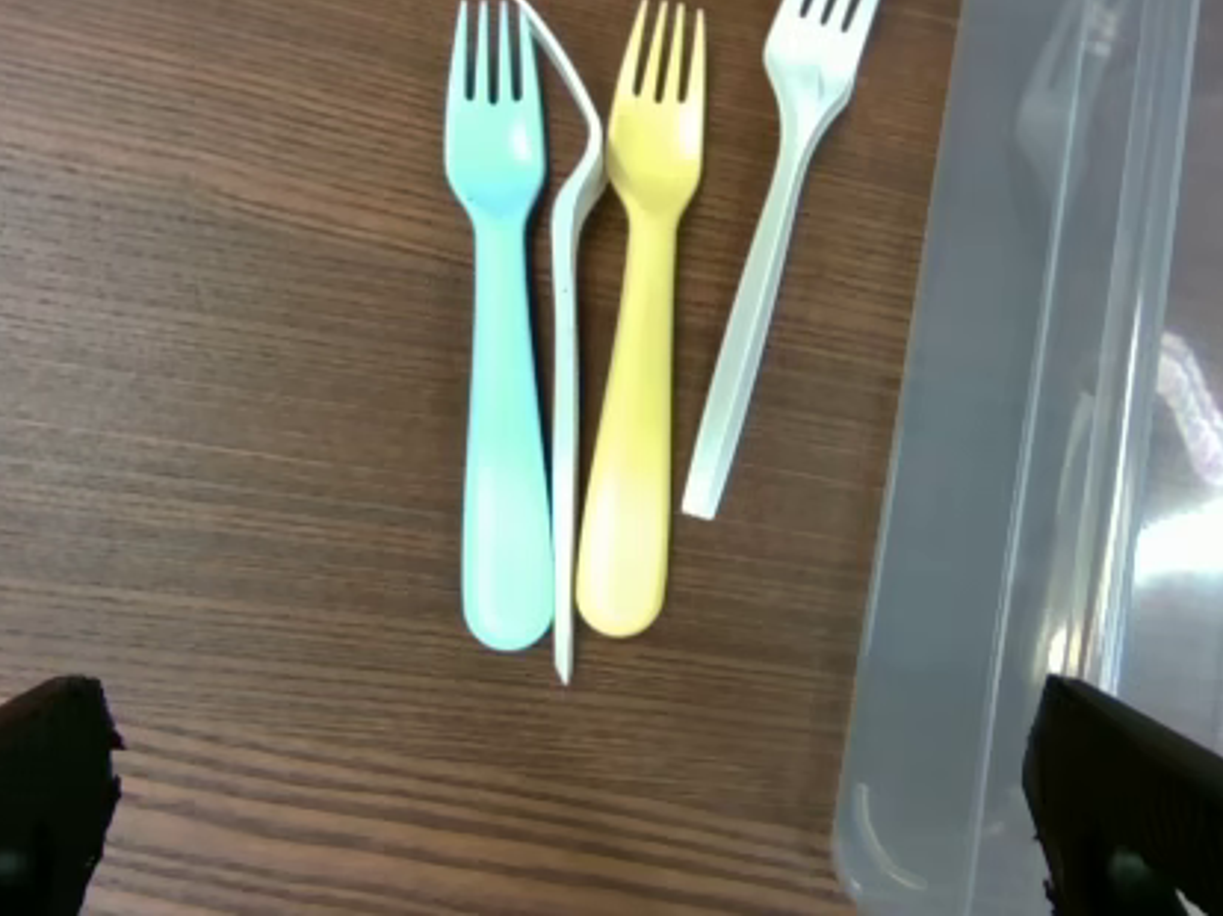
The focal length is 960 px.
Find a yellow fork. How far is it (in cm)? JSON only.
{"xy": [639, 323], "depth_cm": 24.1}
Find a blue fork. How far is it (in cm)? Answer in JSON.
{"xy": [497, 359], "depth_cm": 23.4}
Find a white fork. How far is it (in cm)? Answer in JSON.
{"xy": [784, 178], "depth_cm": 25.3}
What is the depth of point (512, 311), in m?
0.236
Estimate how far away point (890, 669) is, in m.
0.247
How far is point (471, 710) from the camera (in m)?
0.229
